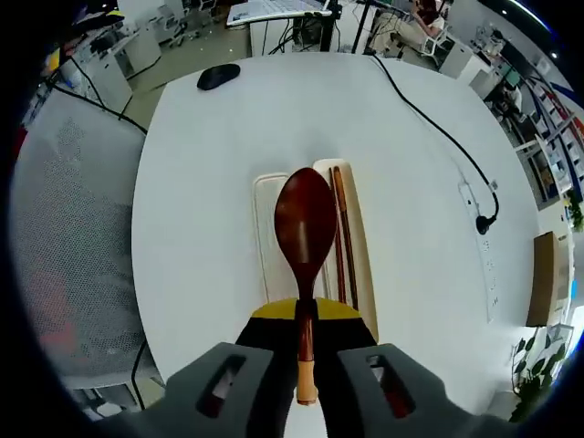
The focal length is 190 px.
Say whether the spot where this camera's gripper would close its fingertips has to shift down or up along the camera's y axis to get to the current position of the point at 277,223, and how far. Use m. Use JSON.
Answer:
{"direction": "up", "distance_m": 0.049}

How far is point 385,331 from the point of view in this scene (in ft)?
0.644

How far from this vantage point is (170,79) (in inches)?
54.73

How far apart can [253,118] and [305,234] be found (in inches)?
10.05

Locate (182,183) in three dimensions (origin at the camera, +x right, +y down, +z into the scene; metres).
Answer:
(-0.177, -0.042, 0.243)

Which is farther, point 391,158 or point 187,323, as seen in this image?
point 391,158

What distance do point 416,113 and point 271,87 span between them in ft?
1.028

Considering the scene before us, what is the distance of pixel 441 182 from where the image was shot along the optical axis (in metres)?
0.275

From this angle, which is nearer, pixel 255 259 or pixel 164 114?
pixel 255 259

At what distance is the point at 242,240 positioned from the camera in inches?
8.83

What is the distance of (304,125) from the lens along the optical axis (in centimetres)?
28.7

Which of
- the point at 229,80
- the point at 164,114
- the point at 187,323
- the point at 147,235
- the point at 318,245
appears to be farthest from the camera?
the point at 229,80

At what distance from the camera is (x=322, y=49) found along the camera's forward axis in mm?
533

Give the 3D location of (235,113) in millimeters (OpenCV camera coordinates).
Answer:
(-116, -171, 291)

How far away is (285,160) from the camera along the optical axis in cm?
26.4

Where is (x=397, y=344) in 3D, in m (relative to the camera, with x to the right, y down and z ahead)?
(0.127, 0.177, 0.190)

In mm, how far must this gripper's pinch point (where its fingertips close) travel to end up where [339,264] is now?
94

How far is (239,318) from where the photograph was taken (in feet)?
0.635

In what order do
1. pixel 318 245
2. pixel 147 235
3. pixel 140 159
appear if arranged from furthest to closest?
pixel 140 159
pixel 147 235
pixel 318 245

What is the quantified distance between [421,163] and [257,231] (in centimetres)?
28.6

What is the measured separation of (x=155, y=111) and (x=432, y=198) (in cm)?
58.0

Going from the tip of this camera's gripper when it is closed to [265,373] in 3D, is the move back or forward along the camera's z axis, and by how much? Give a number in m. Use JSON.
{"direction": "back", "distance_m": 0.081}

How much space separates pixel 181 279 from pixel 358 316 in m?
0.220

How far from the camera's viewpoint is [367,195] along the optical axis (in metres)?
0.254

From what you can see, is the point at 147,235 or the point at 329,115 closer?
the point at 147,235

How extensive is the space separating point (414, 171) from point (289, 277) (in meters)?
0.254

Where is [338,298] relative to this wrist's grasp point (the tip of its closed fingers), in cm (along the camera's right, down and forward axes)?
(3.1, 4.4, 7.6)
